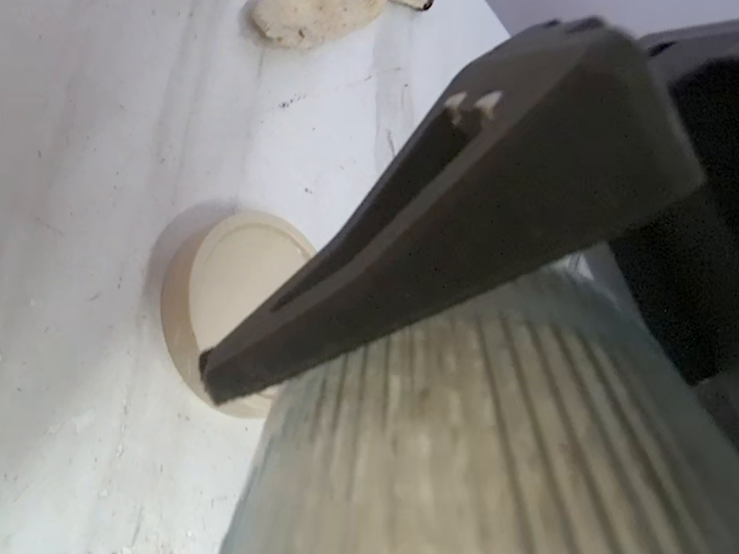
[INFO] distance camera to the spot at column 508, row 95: 10.6 cm
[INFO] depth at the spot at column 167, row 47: 30.7 cm
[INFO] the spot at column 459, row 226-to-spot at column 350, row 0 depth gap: 29.6 cm
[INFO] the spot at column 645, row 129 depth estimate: 9.5 cm
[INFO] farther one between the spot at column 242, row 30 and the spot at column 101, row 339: The spot at column 242, row 30
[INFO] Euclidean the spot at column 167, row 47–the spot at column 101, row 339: 13.2 cm
